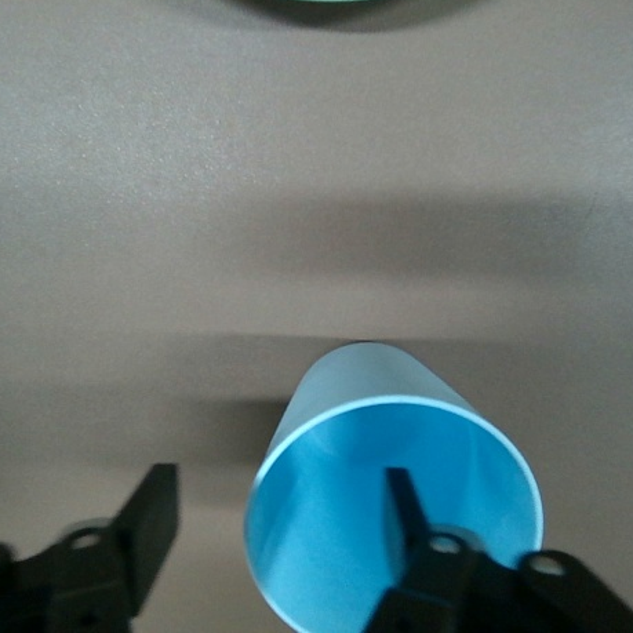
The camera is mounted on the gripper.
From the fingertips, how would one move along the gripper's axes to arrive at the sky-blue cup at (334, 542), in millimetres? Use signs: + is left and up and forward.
[-17, -19, +15]
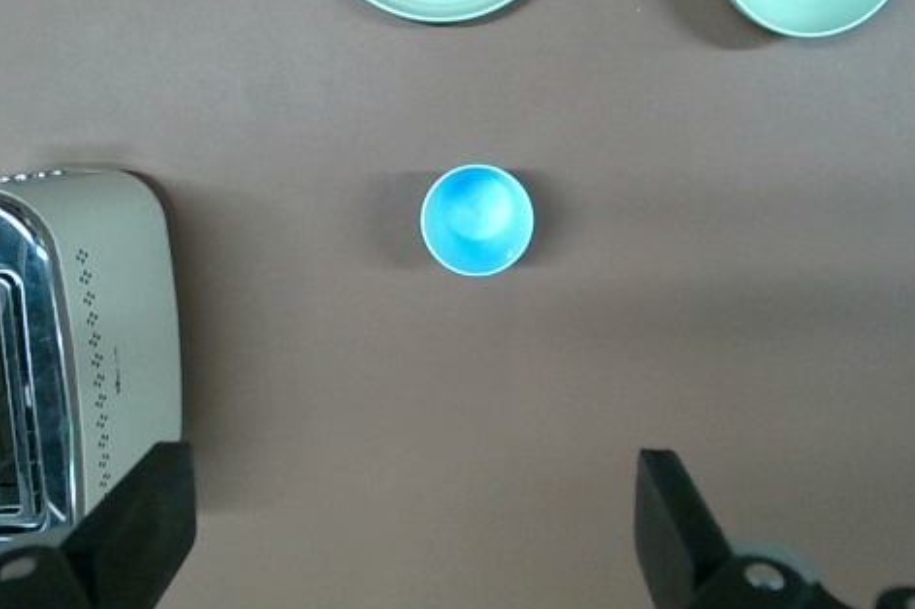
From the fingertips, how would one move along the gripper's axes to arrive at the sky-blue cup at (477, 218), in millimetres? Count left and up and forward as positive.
[-21, +15, +430]
